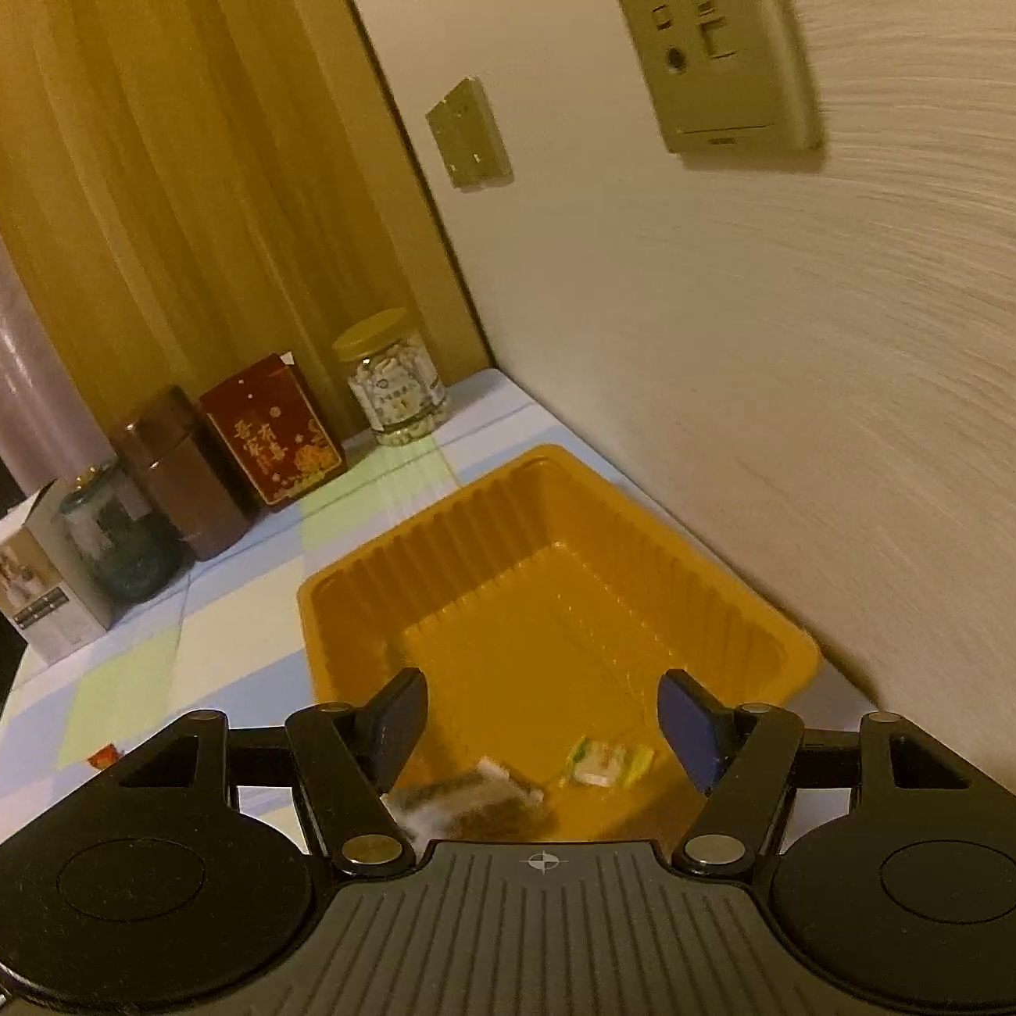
- the nut jar span across: 9.6 cm
- camera-to-red box distance: 60.2 cm
- farther from camera (the nut jar vs the orange plastic tray): the nut jar
- more distant: the brown canister or the striped silver packet: the brown canister
